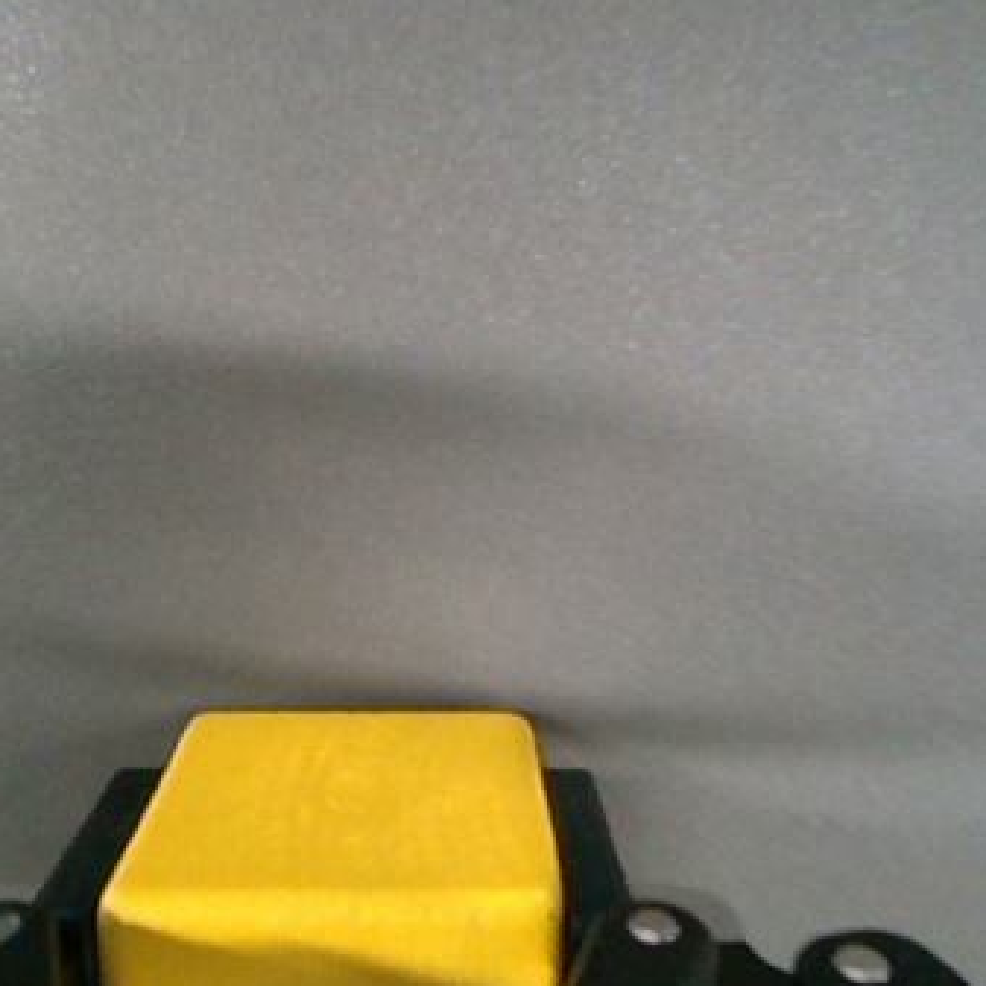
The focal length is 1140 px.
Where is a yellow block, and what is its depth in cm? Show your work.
Pixel: (326, 920)
Endpoints: (98, 927), (557, 927)
Size in pixels = 557 - 98 = 459 px
Physical size ~ 4.8 cm
Distance from the camera = focal length * physical size / size in pixels = 1140 * 4.8 / 459 = 11.9 cm
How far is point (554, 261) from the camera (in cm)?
15.6
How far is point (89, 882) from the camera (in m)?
0.128
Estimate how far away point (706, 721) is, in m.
0.166
